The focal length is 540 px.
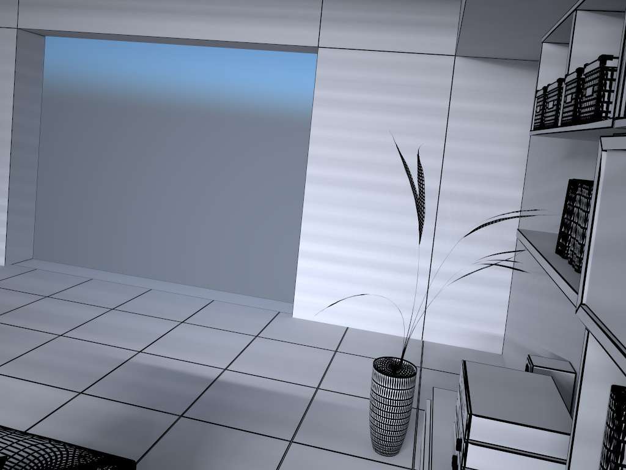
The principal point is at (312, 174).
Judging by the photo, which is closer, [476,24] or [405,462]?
[405,462]

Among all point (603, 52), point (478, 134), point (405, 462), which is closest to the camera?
point (603, 52)

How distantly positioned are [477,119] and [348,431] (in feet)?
7.85

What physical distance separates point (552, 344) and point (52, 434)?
2450 millimetres

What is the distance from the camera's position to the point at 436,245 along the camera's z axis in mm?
4182

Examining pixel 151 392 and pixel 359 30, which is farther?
pixel 359 30

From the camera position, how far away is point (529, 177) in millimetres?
3820

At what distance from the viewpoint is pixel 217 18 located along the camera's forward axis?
4.49m

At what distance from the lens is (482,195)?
408 cm

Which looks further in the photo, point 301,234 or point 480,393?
point 301,234

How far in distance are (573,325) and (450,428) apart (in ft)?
2.33

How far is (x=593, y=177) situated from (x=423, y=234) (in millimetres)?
1994

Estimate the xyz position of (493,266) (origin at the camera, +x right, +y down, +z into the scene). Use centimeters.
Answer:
(137, 69, 410)

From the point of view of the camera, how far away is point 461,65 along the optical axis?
407 cm

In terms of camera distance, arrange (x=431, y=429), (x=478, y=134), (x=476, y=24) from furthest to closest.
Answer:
(x=478, y=134) → (x=476, y=24) → (x=431, y=429)

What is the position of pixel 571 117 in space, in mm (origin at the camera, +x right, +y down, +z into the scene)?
(754, -168, 1568)

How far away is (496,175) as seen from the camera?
4053 mm

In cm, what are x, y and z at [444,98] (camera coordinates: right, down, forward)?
(100, -58, 411)

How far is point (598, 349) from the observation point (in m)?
1.20

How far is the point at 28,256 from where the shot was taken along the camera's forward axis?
540cm

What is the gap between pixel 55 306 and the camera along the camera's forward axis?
13.8 ft

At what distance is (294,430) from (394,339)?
62.8 inches

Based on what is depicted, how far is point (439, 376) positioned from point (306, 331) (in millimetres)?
1070
